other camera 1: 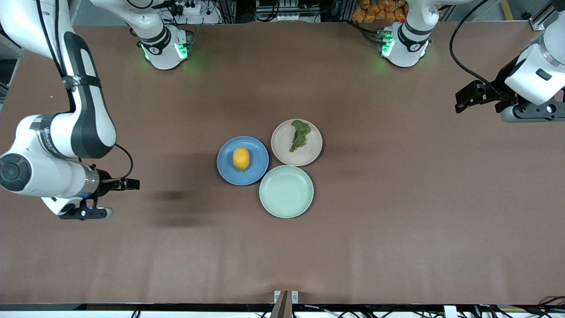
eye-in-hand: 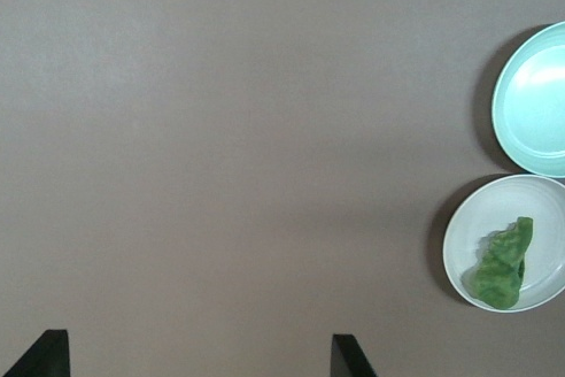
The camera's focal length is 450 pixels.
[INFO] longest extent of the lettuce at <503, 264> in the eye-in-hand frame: 111 millimetres
